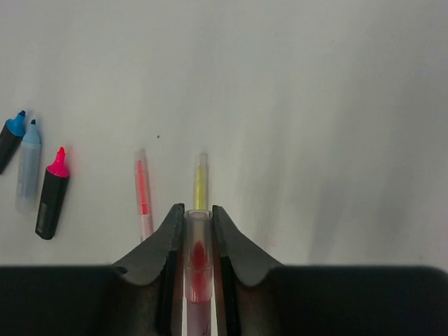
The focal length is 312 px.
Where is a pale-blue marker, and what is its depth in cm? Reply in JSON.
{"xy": [28, 165], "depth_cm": 33.4}
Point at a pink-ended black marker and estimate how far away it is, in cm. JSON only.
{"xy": [51, 194], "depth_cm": 30.9}
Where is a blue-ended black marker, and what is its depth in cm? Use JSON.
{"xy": [5, 144], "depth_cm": 35.2}
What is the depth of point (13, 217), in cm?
36.7
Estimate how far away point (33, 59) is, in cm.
34.4
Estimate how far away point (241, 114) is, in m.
0.22
